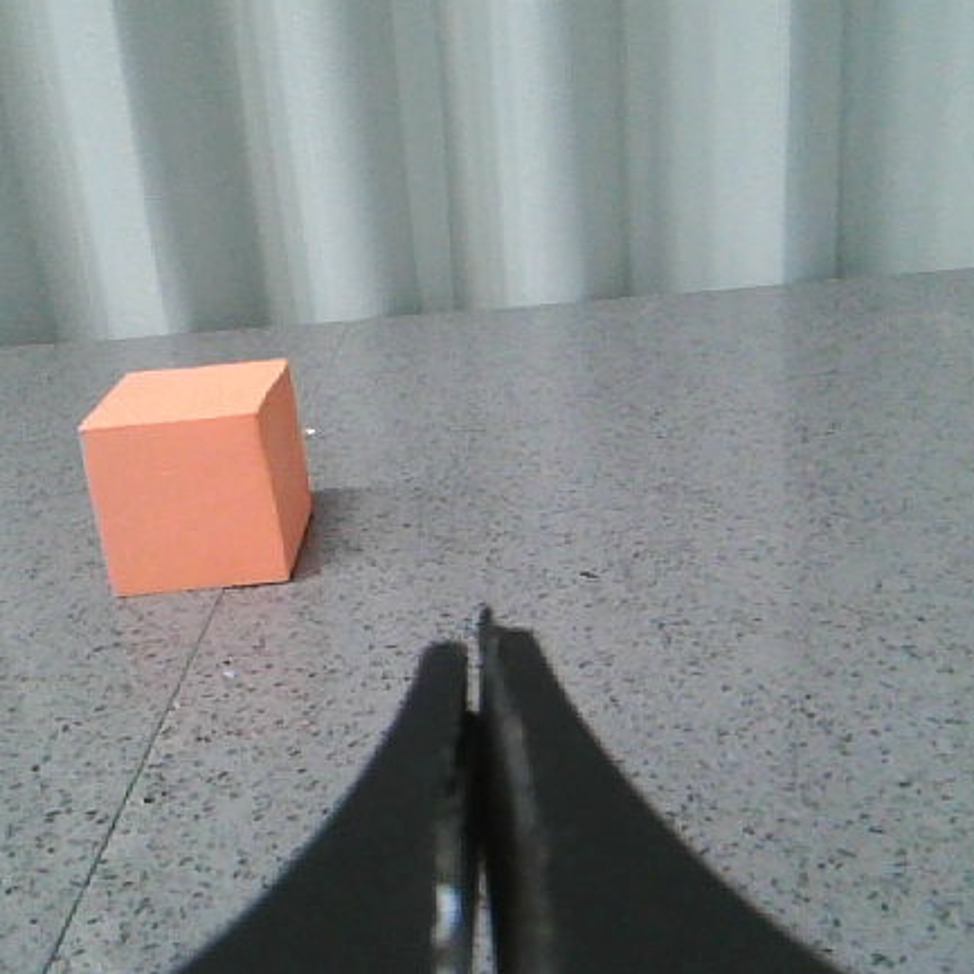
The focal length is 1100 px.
Align with the orange cube: left or right?

Left.

